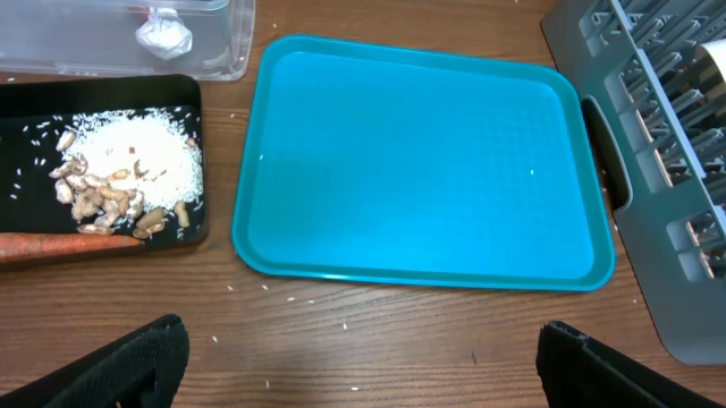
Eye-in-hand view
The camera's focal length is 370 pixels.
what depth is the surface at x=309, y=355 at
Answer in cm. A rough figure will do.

34 cm

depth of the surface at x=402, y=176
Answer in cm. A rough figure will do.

42 cm

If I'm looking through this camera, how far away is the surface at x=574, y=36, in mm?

488 mm

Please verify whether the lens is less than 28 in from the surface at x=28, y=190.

Yes

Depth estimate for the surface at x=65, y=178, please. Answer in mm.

363 mm

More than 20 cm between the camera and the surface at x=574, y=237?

Yes

